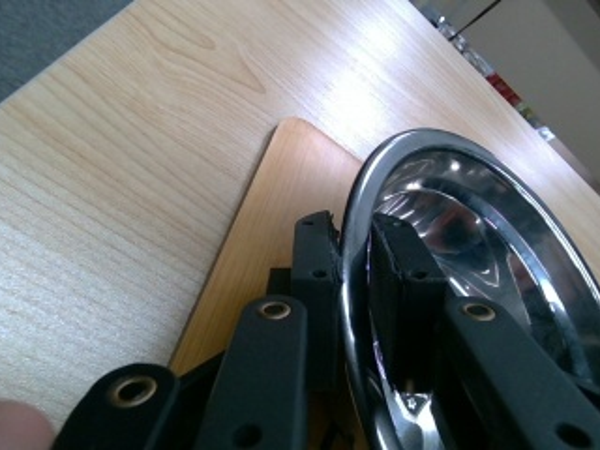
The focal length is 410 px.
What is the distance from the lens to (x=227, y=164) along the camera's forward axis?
5.61 inches

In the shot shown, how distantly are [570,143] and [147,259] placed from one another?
6.018 ft

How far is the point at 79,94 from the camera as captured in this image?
123 millimetres

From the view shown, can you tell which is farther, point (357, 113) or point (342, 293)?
point (357, 113)

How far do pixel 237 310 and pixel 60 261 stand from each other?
0.046 meters

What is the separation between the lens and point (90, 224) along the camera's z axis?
109mm

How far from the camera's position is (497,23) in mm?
1349

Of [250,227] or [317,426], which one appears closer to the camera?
[317,426]

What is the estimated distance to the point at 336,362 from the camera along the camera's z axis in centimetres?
7.9

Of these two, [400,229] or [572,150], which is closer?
[400,229]

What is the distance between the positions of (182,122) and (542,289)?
0.165 metres

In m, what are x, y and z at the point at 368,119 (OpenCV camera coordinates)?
(0.035, -0.054, 0.206)

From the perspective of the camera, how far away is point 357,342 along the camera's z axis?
0.080 metres

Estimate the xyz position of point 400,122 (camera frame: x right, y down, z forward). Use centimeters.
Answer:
(5.5, -5.6, 22.2)

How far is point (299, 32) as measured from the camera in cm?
20.3

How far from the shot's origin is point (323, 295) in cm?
7.8

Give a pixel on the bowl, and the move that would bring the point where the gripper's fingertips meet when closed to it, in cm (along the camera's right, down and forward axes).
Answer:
(480,244), offset (6.7, 0.1, 6.5)

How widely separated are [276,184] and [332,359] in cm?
8.1
